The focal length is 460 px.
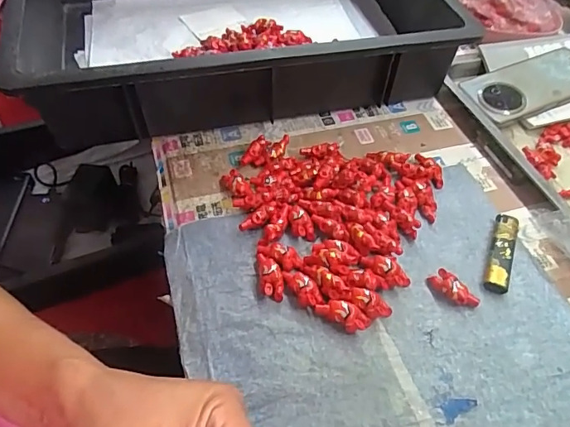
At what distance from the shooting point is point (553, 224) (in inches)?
15.07

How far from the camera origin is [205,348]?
13.45 inches

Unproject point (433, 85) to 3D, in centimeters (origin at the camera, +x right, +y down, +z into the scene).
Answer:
(16.6, -14.3, 50.6)

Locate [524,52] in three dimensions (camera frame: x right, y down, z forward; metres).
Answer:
(0.296, -0.200, 0.555)

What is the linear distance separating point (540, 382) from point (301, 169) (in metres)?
0.264

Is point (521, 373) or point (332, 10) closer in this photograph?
point (521, 373)

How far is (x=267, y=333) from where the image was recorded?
0.347 meters

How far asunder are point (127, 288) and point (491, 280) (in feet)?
1.661

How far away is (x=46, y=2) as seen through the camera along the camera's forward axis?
1.907 feet

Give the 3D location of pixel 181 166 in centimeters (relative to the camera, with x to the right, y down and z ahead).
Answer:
(-10.0, -4.6, 46.0)

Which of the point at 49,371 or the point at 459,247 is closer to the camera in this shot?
the point at 49,371

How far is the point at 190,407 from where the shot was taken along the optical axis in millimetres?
248

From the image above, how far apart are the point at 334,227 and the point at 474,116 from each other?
0.235 m

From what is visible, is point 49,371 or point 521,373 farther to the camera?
point 521,373

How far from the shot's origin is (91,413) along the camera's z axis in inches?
9.53

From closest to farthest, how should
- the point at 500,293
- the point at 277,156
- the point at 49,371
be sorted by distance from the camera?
the point at 49,371 → the point at 500,293 → the point at 277,156

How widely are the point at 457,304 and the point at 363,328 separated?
8.1 centimetres

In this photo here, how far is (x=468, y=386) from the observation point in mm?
324

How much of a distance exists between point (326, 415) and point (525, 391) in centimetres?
14.5

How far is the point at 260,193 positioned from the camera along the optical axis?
1.372ft

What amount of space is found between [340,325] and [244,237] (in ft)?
0.371

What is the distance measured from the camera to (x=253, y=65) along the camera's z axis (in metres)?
0.423

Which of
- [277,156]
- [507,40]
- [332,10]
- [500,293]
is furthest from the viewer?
[332,10]
